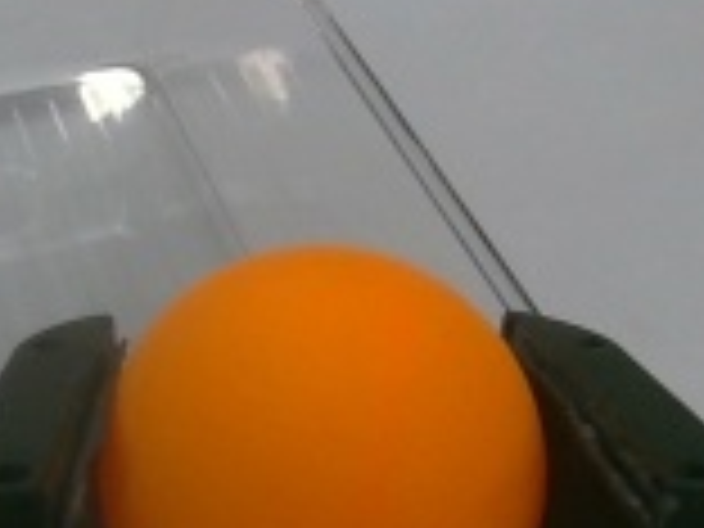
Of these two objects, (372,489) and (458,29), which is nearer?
(372,489)

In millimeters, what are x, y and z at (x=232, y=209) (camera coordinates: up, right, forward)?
(14, -31, 250)

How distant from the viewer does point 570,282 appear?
256mm

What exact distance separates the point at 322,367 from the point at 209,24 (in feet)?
0.800

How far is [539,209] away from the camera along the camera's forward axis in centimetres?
27.1

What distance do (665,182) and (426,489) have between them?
240 millimetres

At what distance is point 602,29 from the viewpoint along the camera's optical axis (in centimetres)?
32.9

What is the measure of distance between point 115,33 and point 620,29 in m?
0.160

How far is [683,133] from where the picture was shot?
0.304 meters

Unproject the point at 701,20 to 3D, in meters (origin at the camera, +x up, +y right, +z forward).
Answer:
(0.078, 0.111, 0.343)

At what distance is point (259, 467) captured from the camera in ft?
0.210

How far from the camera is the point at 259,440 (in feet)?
0.211

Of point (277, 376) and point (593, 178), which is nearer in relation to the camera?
point (277, 376)

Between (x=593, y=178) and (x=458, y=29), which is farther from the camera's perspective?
(x=458, y=29)

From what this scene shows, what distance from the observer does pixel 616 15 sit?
33.5 centimetres

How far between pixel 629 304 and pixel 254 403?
0.671 feet

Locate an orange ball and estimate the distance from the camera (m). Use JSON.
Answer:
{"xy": [318, 467], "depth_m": 0.063}

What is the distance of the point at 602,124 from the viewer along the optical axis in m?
0.299
